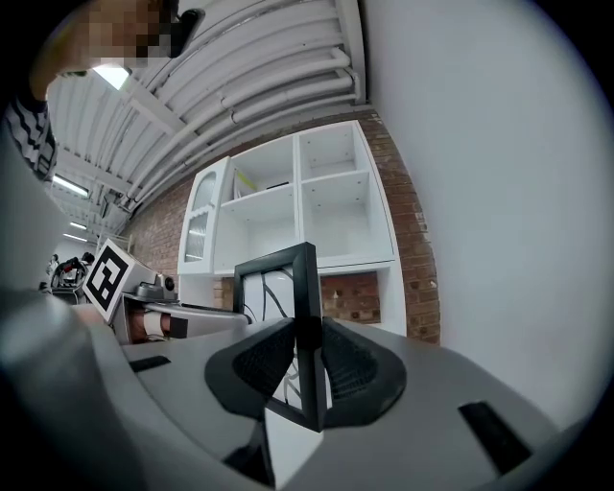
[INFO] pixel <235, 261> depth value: 0.70 meters
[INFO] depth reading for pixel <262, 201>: 0.64 meters
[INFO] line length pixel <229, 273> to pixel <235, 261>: 0.15 meters
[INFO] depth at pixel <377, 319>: 0.61 meters
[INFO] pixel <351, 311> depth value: 0.66 meters
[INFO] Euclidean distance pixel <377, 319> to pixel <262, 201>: 0.78 meters
